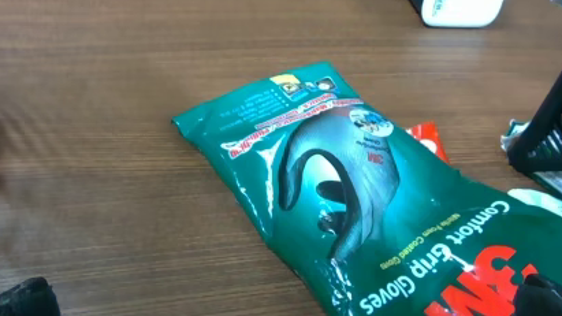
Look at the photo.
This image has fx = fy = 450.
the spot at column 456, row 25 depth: 457 millimeters.
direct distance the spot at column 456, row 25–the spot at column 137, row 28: 321 millimeters.
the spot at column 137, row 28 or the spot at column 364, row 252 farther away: The spot at column 137, row 28.
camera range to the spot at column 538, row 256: 220 millimeters.
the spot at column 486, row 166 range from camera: 324 millimeters.
